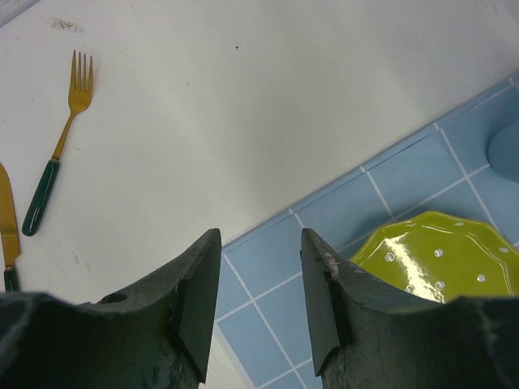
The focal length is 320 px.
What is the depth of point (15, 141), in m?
0.324
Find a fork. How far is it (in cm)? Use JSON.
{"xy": [82, 87], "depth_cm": 31.8}
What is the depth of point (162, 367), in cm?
6.6
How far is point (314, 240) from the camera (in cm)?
12.4
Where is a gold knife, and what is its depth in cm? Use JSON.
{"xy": [8, 216], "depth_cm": 32.4}
